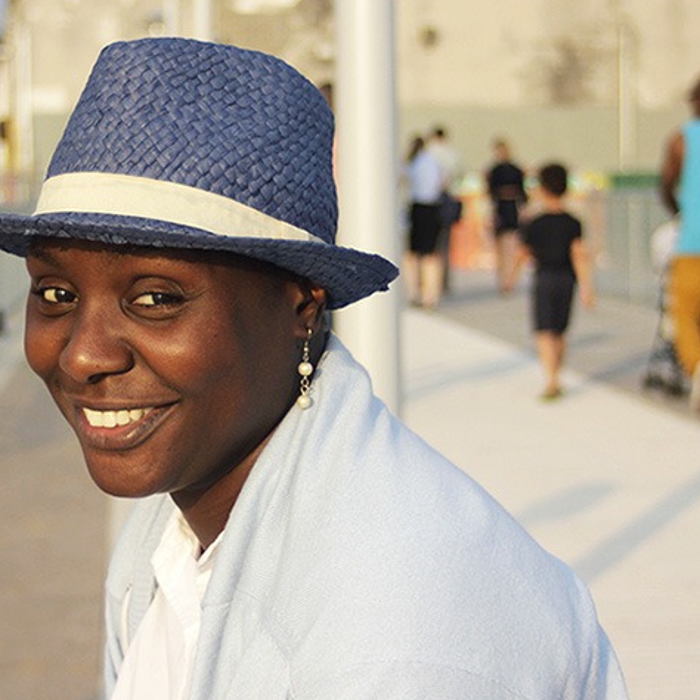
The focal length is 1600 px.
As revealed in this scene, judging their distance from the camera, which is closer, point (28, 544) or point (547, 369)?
point (28, 544)

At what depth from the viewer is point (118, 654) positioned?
225 cm

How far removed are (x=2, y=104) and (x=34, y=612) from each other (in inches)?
2670

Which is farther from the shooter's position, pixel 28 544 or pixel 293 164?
pixel 28 544

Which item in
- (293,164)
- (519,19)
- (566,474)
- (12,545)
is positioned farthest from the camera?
(519,19)

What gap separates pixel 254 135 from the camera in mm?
1734

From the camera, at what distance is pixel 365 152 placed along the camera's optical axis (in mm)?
4096

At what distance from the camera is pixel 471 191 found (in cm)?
3271

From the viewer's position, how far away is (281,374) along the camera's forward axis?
1.85 m

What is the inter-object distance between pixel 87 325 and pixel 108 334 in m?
0.03

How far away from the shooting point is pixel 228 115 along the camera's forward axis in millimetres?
1734

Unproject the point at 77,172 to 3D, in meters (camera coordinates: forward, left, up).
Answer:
(1.77, 0.30, 0.20)

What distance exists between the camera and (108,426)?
1842mm

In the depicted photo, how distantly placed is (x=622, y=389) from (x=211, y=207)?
402 inches

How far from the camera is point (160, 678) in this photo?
200 centimetres

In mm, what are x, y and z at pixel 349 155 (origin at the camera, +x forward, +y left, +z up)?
(4135, 2, 499)

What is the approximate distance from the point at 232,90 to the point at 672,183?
8687 millimetres

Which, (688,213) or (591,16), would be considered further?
(591,16)

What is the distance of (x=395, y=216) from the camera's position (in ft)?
13.5

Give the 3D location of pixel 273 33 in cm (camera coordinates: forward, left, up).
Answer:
(4779, 226, 940)

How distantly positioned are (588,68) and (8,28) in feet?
85.0

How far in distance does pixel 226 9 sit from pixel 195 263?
156 feet

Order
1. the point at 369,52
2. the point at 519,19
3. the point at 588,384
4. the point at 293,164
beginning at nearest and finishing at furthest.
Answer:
the point at 293,164 → the point at 369,52 → the point at 588,384 → the point at 519,19
